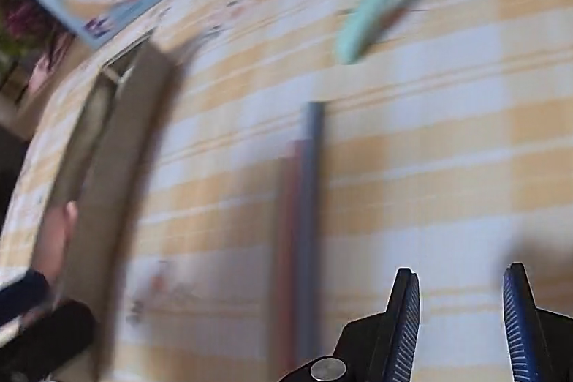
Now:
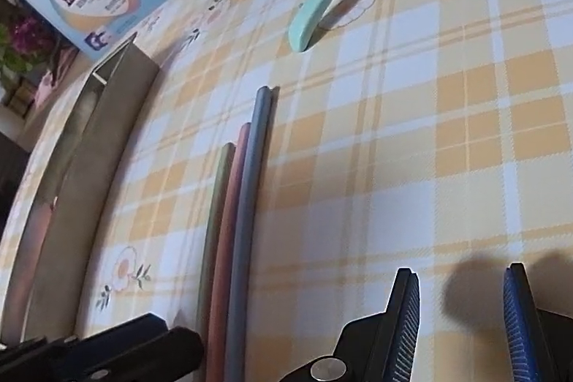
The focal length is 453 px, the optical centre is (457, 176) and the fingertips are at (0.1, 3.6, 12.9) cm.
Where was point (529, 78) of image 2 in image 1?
out of view
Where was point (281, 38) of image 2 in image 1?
[323, 46]
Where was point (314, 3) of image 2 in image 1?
[363, 13]
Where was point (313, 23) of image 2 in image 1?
[362, 35]
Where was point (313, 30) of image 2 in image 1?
[362, 42]
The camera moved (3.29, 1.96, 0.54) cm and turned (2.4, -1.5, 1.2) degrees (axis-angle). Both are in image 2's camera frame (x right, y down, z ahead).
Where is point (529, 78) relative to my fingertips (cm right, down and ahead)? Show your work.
Same point in image 1: out of view, so can't triangulate
Depth ≈ 16.9 cm
Right of the camera = (x - centre x) · depth / focal length = (529 - 457) · 16.9 / 453 = 2.7 cm
Down from the camera = (y - centre y) · depth / focal length = (78 - 176) · 16.9 / 453 = -3.7 cm
From the fingertips = (right, down, depth) - fingertips = (2.7, -3.7, 16.9) - (0.1, 3.6, 12.9) = (2.6, -7.3, 4.0) cm
Between the fingers? no
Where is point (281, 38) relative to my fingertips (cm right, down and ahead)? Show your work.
Same point in image 1: (323, 46)
Lens distortion: too large to triangulate
Depth ≈ 25.8 cm
Right of the camera ≈ -10.9 cm
Down from the camera ≈ -8.6 cm
From the fingertips = (right, down, depth) - fingertips = (-10.9, -8.6, 25.8) - (0.1, 3.6, 12.9) = (-11.0, -12.2, 12.9) cm
Between the fingers? no
